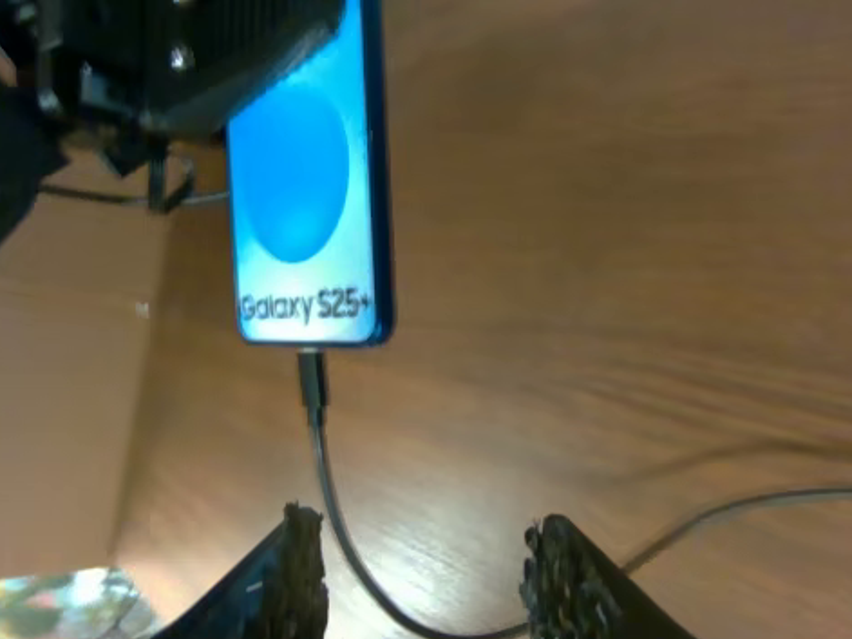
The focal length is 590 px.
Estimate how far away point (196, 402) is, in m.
0.750
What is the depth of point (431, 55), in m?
0.522
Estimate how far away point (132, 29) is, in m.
0.198
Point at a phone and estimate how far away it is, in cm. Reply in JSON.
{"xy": [308, 133], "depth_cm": 18.1}
